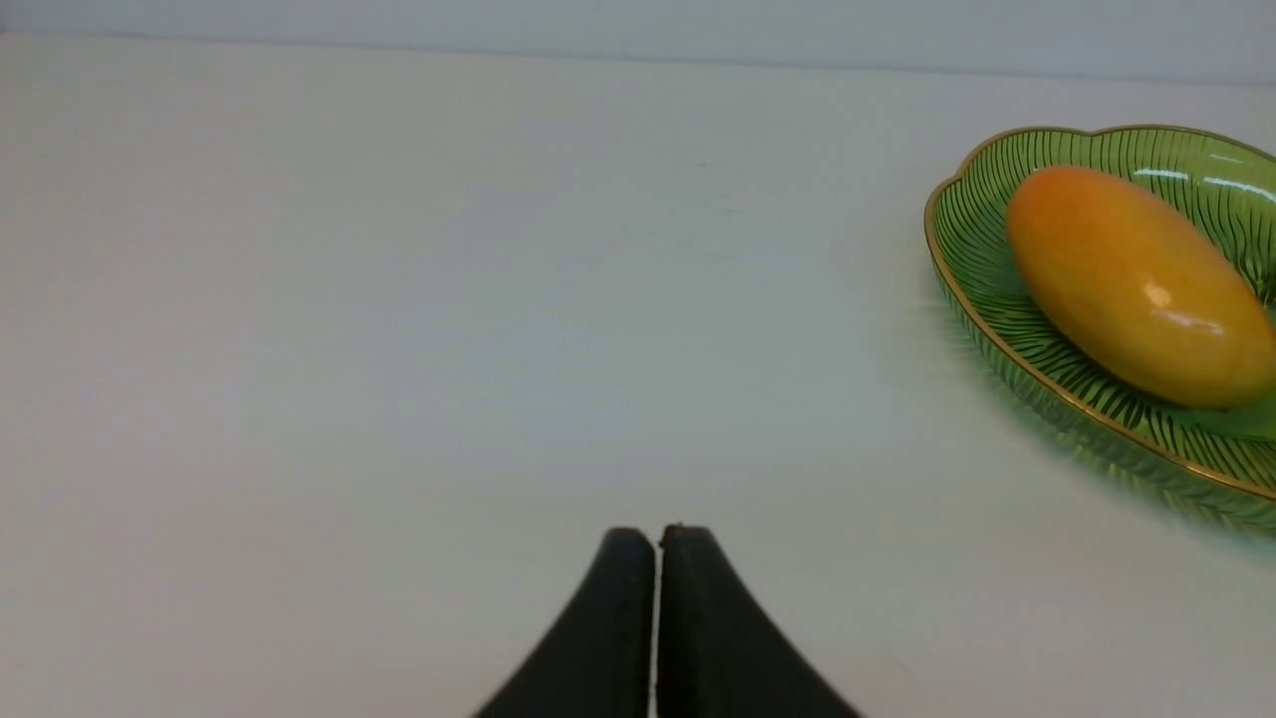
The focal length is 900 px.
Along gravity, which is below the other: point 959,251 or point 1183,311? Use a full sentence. Of point 959,251 and point 1183,311, point 959,251 is lower.
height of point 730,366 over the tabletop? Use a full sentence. Measured up from the tabletop, point 730,366 is at 0.0 in.
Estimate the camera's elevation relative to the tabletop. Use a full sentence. The lens's height over the tabletop is 9.5 in.
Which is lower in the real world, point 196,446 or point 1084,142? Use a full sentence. Of point 196,446 and point 1084,142, point 196,446 is lower.
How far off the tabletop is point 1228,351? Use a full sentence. Measured up from the tabletop, point 1228,351 is at 1.6 in.
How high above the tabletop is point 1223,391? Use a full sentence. Point 1223,391 is 1.1 in above the tabletop.
